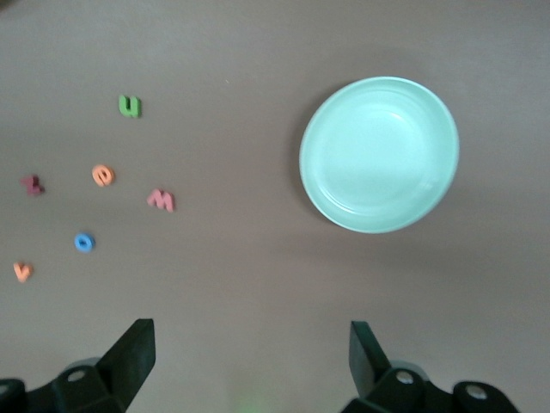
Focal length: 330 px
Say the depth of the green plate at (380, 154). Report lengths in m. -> Around 0.439 metres
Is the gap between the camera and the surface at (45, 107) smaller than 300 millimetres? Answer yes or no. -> No
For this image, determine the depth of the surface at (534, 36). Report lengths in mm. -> Around 396 millimetres
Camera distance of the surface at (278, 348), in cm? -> Around 54.7 centimetres
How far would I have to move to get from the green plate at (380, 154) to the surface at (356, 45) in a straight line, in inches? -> Around 5.4 inches
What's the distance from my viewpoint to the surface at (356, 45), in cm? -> Around 40.1 centimetres
